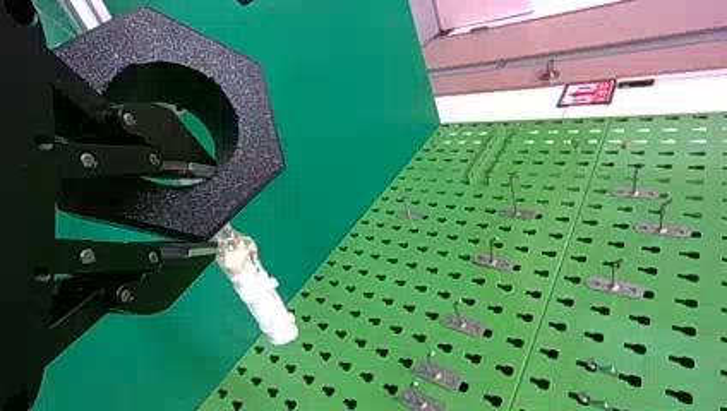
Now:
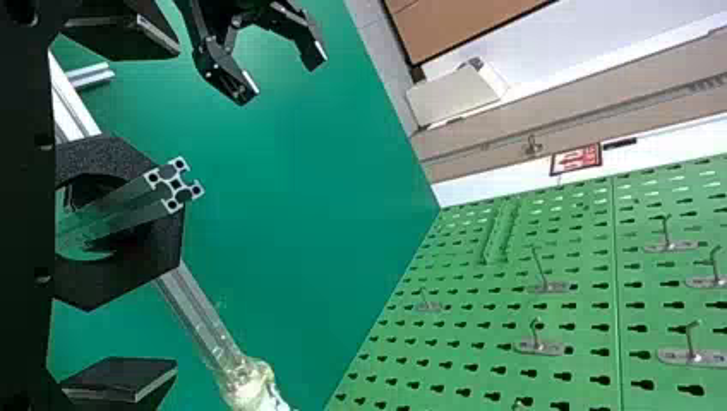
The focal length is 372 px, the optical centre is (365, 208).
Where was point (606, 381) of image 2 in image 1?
[537, 295]
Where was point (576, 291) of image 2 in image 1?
[540, 221]
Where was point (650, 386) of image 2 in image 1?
[571, 303]
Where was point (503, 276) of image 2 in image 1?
[480, 197]
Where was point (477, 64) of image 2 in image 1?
out of view
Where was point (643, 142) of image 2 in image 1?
[659, 86]
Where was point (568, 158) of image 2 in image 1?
[580, 91]
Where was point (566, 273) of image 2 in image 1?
[537, 203]
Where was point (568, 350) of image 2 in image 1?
[516, 267]
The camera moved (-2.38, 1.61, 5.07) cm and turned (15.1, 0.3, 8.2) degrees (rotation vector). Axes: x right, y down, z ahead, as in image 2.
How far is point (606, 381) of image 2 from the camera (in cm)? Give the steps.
Match in image 1: (537, 295)
Lens distortion: small
Corrected for the turn = (537, 295) rotated by (-15.1, -0.3, -8.2) degrees = (570, 378)
Parallax in x = 570 - 606 = -36 px
Pixels from centre = 570 - 365 = 205 px
Depth = (focal length * move right - pixels from centre * move ahead) / parallax = (372 * (-2.38) - 205 * 5.07) / (-36) = (-885.36 - 1039.35) / (-36) = -1924.71 / (-36) = 53.5 cm
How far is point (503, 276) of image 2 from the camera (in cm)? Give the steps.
Match in image 1: (480, 197)
Lens distortion: small
Corrected for the turn = (480, 197) rotated by (-15.1, -0.3, -8.2) degrees = (485, 279)
Parallax in x = 485 - 503 = -18 px
Pixels from centre = 485 - 365 = 120 px
Depth = (focal length * move right - pixels from centre * move ahead) / parallax = (372 * (-2.38) - 120 * 5.07) / (-18) = (-885.36 - 608.4) / (-18) = -1493.76 / (-18) = 83.0 cm
